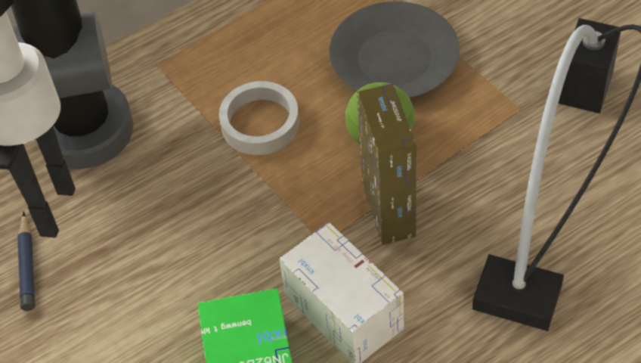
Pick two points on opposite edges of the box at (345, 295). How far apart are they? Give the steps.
True size ≈ 14.0 cm
Opposite edges: (296, 245), (388, 339)
Apparent size = √((388 − 296)² + (339 − 245)²) = 132 px
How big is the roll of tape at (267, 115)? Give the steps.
True size ≈ 9.4 cm
Opposite edges: (220, 125), (297, 110)
Apparent size = √((297 − 220)² + (125 − 110)²) = 78 px
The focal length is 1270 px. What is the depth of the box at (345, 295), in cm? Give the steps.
Depth = focal length × true size ÷ apparent size = 1270 × 14.0 ÷ 132 = 134.7 cm
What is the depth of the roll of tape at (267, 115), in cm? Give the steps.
Depth = focal length × true size ÷ apparent size = 1270 × 9.4 ÷ 78 = 153.1 cm
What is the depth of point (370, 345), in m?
1.339
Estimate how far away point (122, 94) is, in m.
1.546
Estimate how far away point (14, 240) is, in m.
1.471
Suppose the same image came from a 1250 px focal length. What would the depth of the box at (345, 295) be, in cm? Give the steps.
Depth = focal length × true size ÷ apparent size = 1250 × 14.0 ÷ 132 = 132.6 cm
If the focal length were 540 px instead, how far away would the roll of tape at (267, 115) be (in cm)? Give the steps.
Depth = focal length × true size ÷ apparent size = 540 × 9.4 ÷ 78 = 65.1 cm
